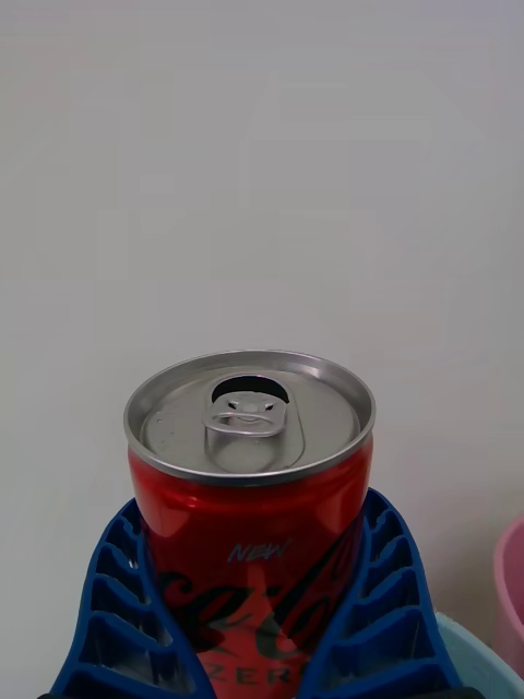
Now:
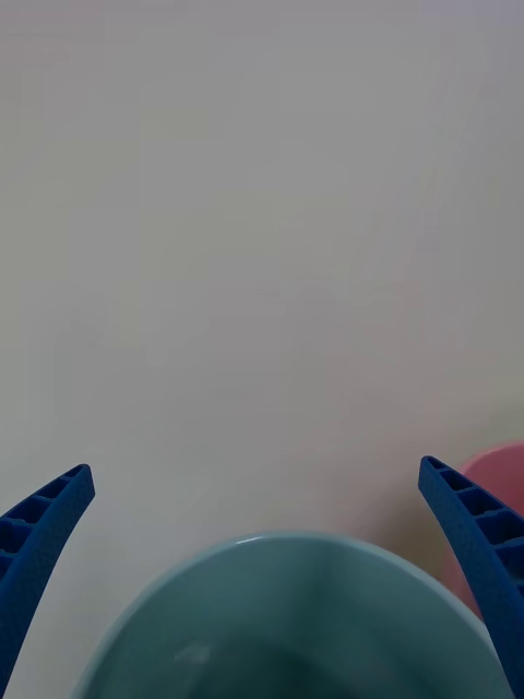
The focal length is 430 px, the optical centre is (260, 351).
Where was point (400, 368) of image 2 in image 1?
[444, 425]
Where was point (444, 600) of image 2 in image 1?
[492, 666]
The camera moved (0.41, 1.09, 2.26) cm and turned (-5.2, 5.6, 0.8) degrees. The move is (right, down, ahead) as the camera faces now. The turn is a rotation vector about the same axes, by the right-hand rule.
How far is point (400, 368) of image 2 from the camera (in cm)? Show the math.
Match in image 1: (444, 425)
Lens distortion: small
Without the rotation = (444, 425) rotated by (5.2, -5.6, -0.8) degrees = (395, 381)
Shift in y = 381 − 368 = 13 px
Pixels from centre = 381 − 351 = 30 px
Depth = (focal length × move down − pixels from centre × move ahead) ÷ shift = (430 × 1.09 − 30 × 2.26) ÷ 13 = (468.7 − 67.8) ÷ 13 = 400.9 ÷ 13 = 30.8 cm
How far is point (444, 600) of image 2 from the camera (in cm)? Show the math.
Match in image 1: (492, 666)
Lens distortion: small
Without the rotation = (492, 666) rotated by (5.2, -5.6, -0.8) degrees = (433, 595)
Shift in x = 433 − 444 = -11 px
Pixels from centre = 433 − 260 = 173 px
Depth = (focal length × move right − pixels from centre × move ahead) ÷ shift = (430 × 0.41 − 173 × 2.26) ÷ (-11) = (176.3 − 390.98) ÷ (-11) = -214.68 ÷ (-11) = 19.5 cm
